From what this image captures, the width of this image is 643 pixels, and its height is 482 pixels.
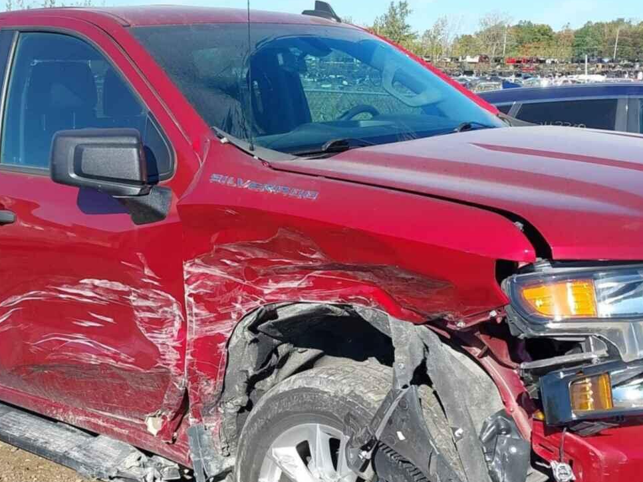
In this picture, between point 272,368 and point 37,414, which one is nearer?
point 272,368

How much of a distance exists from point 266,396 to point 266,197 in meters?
0.68

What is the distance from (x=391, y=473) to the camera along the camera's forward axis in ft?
9.99

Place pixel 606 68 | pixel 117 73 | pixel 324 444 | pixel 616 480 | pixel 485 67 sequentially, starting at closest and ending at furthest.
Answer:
pixel 616 480 < pixel 324 444 < pixel 117 73 < pixel 606 68 < pixel 485 67

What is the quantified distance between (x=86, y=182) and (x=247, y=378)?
87 centimetres

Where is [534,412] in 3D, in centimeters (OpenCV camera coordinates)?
(58, 47, 287)

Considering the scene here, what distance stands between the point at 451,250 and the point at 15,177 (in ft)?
6.76

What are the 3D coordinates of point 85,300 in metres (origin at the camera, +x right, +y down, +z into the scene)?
(-0.89, 0.23, 3.88)

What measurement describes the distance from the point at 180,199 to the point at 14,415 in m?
1.51

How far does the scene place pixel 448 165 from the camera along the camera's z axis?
3.37 m

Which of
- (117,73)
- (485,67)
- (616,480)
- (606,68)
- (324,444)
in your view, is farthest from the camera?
(485,67)

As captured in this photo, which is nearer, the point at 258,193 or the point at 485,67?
the point at 258,193

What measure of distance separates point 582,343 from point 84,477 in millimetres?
2805

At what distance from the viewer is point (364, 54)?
469cm

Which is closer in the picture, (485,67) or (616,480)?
(616,480)

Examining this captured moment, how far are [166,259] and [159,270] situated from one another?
0.18 feet

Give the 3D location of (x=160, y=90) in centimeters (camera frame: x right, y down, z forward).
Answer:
(-59, -55, 380)

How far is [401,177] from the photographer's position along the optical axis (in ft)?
10.6

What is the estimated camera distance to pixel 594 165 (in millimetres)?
3312

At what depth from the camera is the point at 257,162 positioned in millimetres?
3474

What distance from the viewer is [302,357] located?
3642 mm

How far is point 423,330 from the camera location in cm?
304

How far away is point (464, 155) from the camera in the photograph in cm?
355
